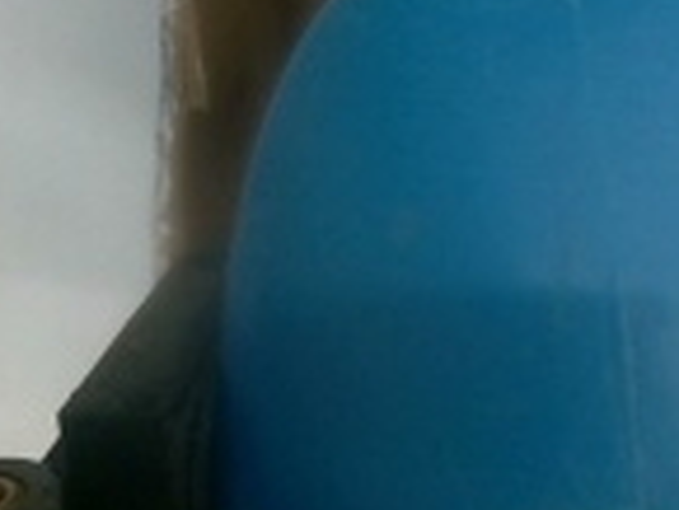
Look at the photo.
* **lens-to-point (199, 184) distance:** 224 mm
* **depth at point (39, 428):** 420 mm
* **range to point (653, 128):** 72 mm
